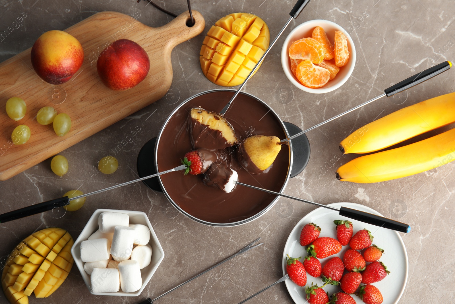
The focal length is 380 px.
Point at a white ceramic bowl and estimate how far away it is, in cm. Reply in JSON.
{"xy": [133, 220], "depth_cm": 55.2}
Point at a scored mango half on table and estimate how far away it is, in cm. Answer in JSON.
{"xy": [234, 48], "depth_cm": 56.3}
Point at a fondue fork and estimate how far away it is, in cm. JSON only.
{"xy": [349, 212], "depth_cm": 42.1}
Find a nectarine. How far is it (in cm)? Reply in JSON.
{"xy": [56, 56], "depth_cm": 50.8}
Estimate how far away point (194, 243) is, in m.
0.58
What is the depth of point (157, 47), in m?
0.57
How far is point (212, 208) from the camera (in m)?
0.49
